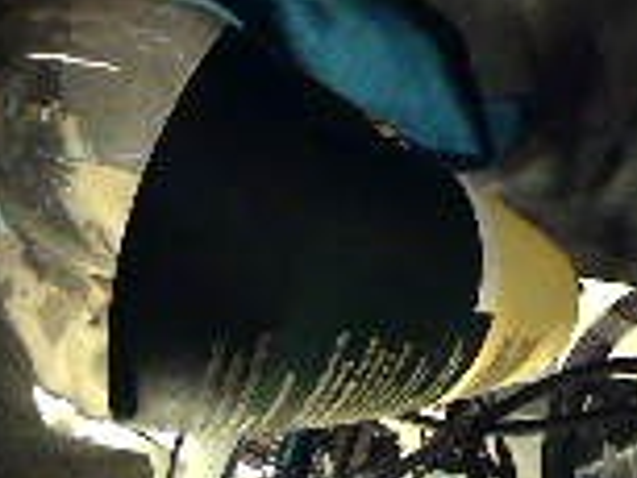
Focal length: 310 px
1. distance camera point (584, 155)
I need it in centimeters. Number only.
15.2
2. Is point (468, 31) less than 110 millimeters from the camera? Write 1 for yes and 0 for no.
0
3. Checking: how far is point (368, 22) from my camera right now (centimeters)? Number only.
17.4
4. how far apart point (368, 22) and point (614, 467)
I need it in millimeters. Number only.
3328
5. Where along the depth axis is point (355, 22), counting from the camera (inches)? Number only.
7.0
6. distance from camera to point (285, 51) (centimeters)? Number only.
20.8
